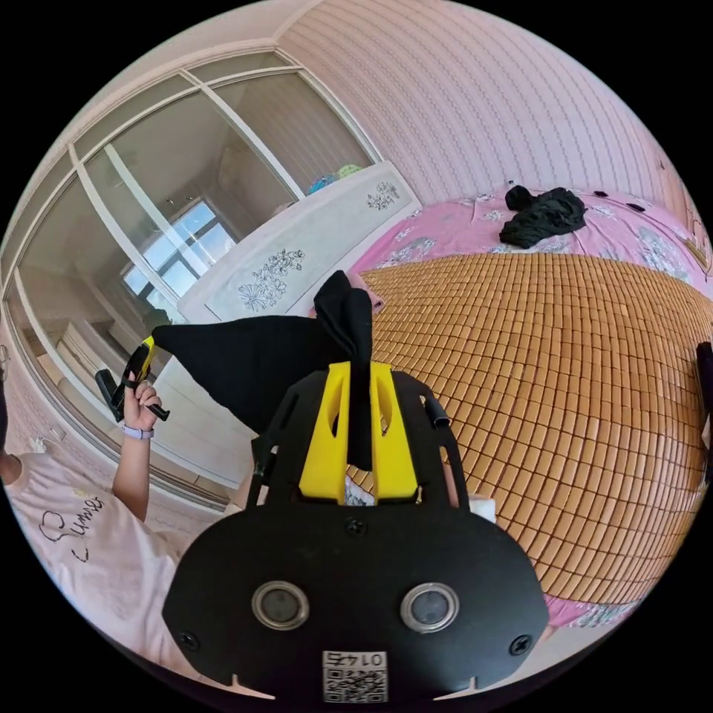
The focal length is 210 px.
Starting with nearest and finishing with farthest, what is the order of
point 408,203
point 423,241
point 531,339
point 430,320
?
point 531,339 → point 430,320 → point 423,241 → point 408,203

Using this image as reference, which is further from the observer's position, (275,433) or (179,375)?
(179,375)

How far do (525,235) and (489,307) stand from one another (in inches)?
14.78

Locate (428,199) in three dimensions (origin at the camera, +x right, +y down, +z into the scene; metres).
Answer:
(0.573, -1.313, 1.316)

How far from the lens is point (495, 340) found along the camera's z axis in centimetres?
37.9

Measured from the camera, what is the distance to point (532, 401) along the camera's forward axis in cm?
26.9

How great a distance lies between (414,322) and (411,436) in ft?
1.724

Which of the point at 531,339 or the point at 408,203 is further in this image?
the point at 408,203

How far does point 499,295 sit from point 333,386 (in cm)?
54.6

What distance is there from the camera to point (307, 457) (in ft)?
0.217

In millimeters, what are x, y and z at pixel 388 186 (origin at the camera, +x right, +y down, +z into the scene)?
(223, -1297, 1198)

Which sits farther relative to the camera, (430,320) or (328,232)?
(328,232)

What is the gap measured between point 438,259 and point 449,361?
52.4cm

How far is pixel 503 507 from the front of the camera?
0.202m

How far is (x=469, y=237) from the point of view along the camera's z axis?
71.6 cm

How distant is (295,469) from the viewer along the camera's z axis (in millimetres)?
62

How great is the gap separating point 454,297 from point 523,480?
478 mm

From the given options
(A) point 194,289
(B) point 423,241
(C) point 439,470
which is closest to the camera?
(C) point 439,470

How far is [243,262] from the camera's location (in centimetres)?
84.6

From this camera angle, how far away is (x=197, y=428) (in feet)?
3.036

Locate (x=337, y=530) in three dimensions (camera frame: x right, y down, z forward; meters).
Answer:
(-0.005, 0.043, 0.043)

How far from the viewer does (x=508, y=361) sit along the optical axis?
33.8cm

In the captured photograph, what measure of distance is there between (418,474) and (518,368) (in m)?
0.378
